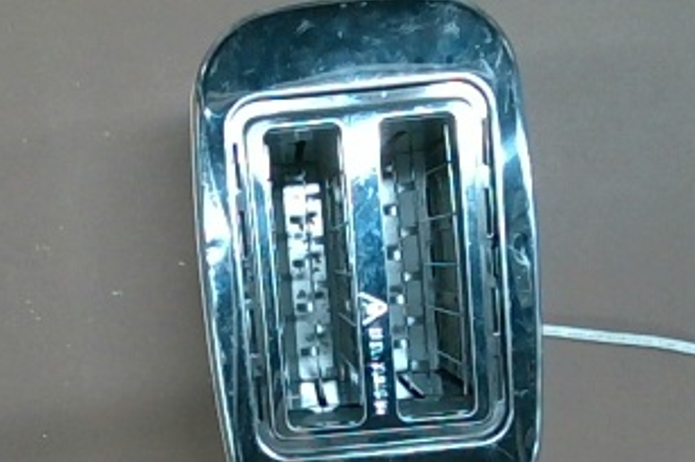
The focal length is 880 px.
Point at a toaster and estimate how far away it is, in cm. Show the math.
Position in the image: (370, 261)
Edges: (200, 278), (534, 254)
Apparent span = √((534 − 200)² + (278 − 254)²) = 335 px
Actual span ≈ 15.5 cm
Depth = focal length × actual span / apparent span = 880 × 15.5 / 335 = 40.7 cm
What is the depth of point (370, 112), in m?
0.393
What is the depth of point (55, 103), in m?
0.571
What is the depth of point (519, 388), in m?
0.408
